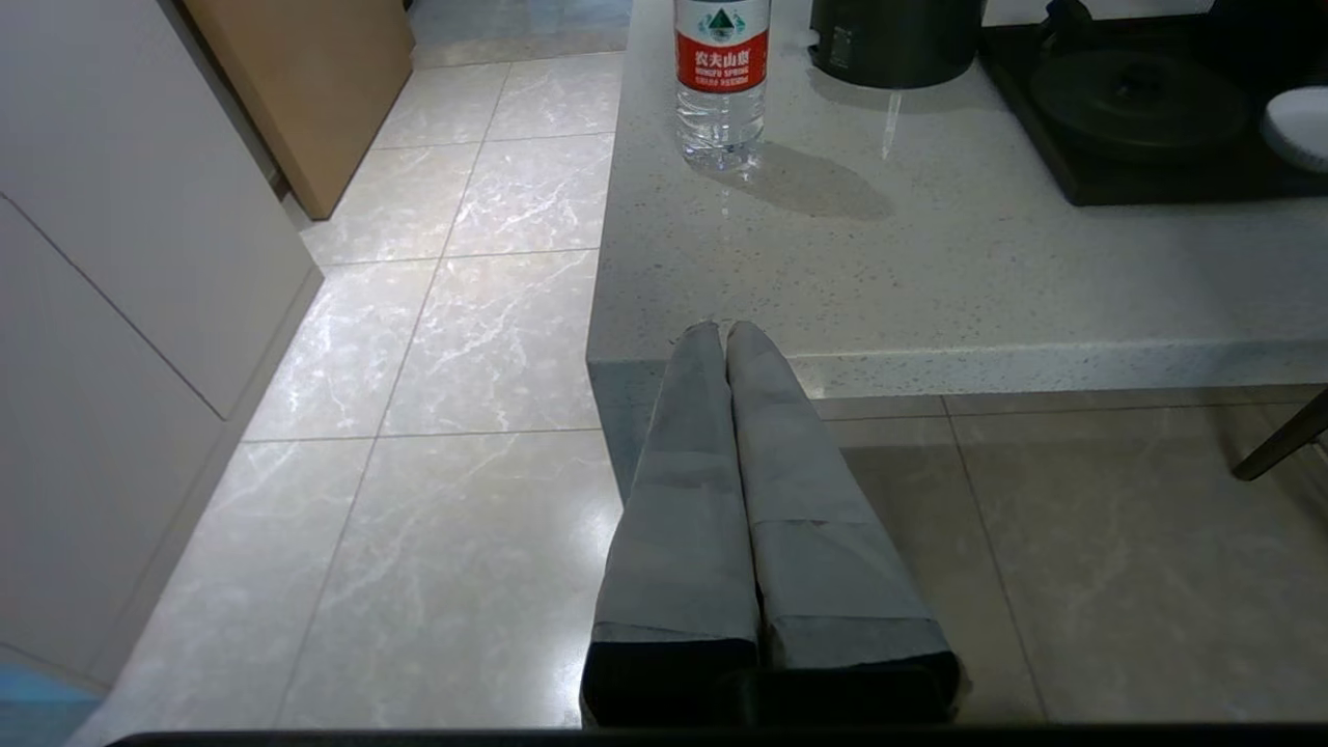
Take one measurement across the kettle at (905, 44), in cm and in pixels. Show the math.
Real size ≈ 12.9 cm
Endpoints: (817, 44), (976, 44)
Size in pixels = 976 - 817 = 159 px
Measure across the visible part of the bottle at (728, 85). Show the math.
Real size ≈ 5.8 cm
Endpoints: (678, 85), (765, 85)
Size in pixels = 765 - 678 = 87 px
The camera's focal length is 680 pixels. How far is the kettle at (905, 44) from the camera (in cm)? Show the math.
Distance = focal length · real size / size in pixels = 680 · 12.9 / 159 = 55.2 cm
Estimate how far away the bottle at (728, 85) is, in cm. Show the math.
Distance = focal length · real size / size in pixels = 680 · 5.8 / 87 = 45.3 cm
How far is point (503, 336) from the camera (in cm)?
162.5
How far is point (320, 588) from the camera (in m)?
1.229
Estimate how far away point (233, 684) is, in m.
1.129
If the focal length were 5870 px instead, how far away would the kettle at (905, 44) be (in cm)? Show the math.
Distance = focal length · real size / size in pixels = 5870 · 12.9 / 159 = 476.2 cm
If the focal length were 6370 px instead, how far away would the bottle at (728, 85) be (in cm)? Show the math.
Distance = focal length · real size / size in pixels = 6370 · 5.8 / 87 = 424.7 cm
